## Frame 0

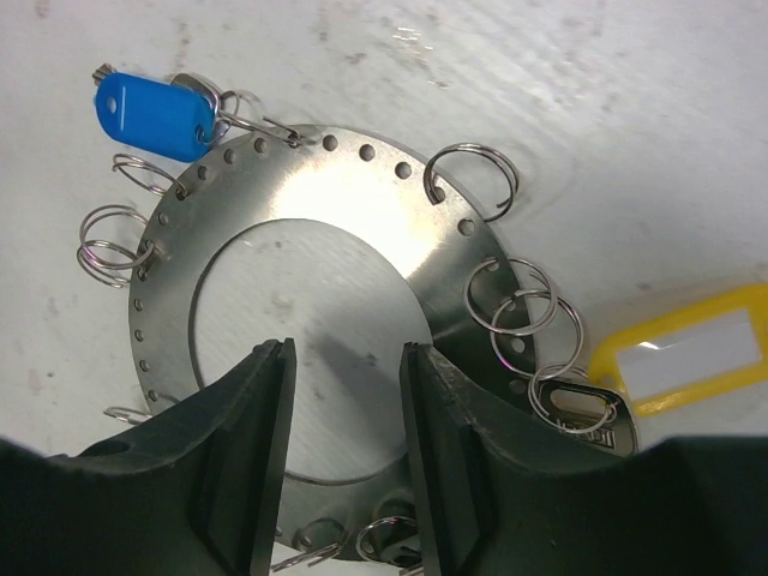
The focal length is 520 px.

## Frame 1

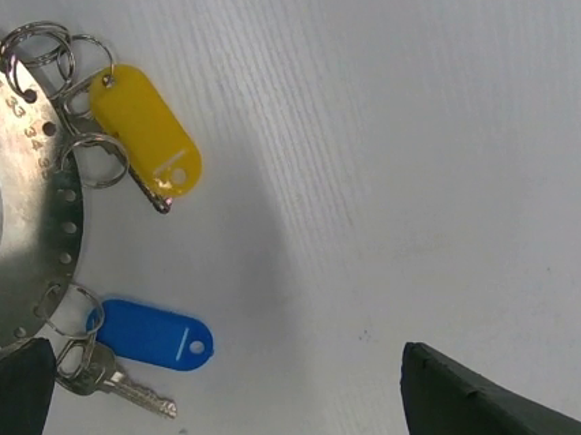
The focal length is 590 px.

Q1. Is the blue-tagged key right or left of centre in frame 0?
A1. left

